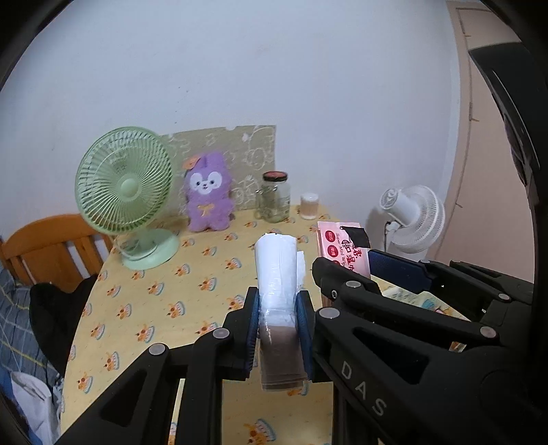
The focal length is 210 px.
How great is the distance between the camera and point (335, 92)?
0.57 metres

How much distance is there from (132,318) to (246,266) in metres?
0.27

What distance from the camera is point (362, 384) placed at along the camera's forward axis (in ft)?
0.13

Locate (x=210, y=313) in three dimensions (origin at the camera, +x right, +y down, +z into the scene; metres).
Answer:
(-0.116, 0.132, 0.347)

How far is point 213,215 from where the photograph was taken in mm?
562

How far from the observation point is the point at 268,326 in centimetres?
9.5

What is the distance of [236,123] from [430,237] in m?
0.77

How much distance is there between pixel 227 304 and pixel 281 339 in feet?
0.98

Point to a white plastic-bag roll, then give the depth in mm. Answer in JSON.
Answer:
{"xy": [278, 274], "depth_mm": 117}

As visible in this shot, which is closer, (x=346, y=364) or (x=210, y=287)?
(x=346, y=364)

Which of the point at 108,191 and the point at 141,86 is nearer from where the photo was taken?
the point at 108,191

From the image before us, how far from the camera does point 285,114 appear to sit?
1.895ft

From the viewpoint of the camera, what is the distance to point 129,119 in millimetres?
435

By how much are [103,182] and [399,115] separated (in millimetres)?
1012

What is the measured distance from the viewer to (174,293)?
1.256 feet

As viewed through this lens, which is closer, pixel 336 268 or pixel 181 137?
pixel 336 268

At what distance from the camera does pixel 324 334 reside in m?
0.06

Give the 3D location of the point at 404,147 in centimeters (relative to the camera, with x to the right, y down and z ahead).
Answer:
(57.3, -41.1, 75.1)
